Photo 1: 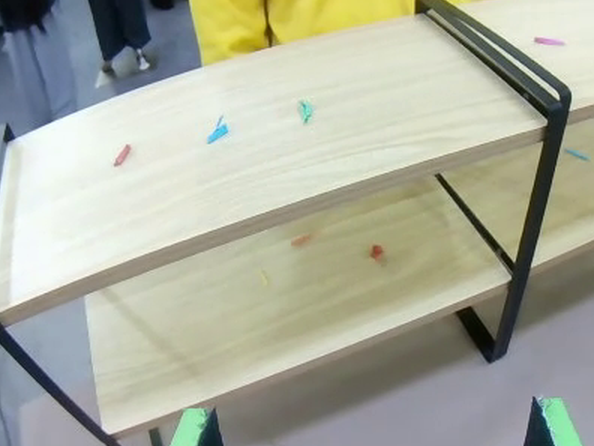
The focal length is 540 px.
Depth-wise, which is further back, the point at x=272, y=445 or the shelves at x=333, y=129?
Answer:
the point at x=272, y=445
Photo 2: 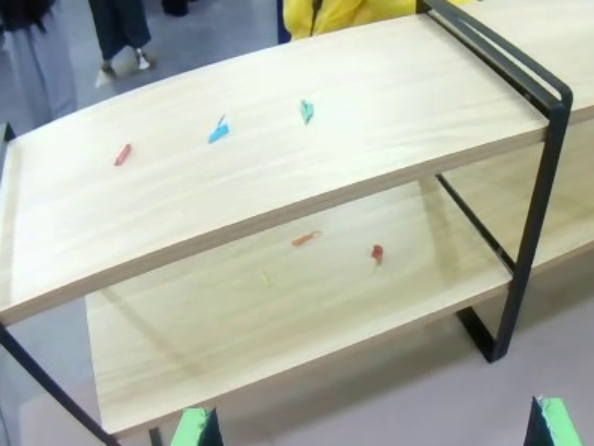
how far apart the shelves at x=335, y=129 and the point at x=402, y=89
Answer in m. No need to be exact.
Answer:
0.07m
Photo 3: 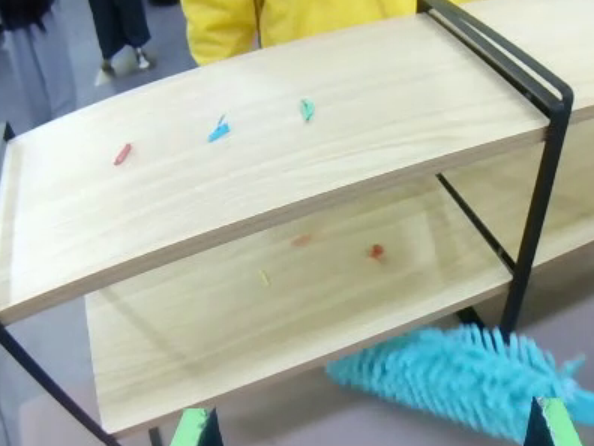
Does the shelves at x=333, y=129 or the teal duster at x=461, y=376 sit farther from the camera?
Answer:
the teal duster
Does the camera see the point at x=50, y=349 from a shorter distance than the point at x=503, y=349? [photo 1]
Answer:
no
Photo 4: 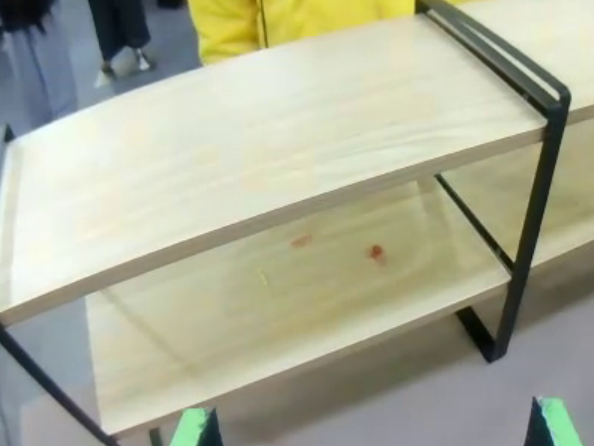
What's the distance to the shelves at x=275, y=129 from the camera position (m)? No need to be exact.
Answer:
0.38m
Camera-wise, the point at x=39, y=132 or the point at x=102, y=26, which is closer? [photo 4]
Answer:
the point at x=39, y=132
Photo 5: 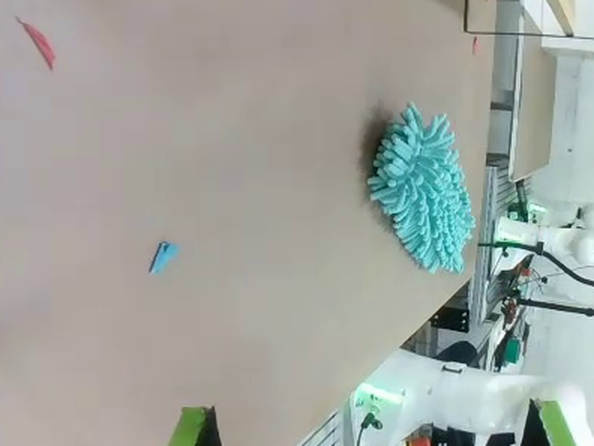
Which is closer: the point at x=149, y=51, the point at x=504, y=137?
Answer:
the point at x=149, y=51
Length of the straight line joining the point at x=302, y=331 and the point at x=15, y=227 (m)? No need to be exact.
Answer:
0.27m
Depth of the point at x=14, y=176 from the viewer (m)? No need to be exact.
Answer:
0.22m
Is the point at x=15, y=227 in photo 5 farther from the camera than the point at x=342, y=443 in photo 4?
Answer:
no
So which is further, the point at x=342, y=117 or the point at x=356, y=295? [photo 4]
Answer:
the point at x=356, y=295
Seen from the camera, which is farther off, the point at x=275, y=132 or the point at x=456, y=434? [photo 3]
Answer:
the point at x=456, y=434
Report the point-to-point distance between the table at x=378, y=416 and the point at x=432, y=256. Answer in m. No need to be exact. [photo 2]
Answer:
0.20m
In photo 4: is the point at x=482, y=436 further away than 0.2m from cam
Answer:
yes
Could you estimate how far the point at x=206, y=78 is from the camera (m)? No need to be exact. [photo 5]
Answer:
0.32m
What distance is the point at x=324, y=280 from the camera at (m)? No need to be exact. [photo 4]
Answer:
0.51m
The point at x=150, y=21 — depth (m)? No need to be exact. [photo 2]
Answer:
3.40m
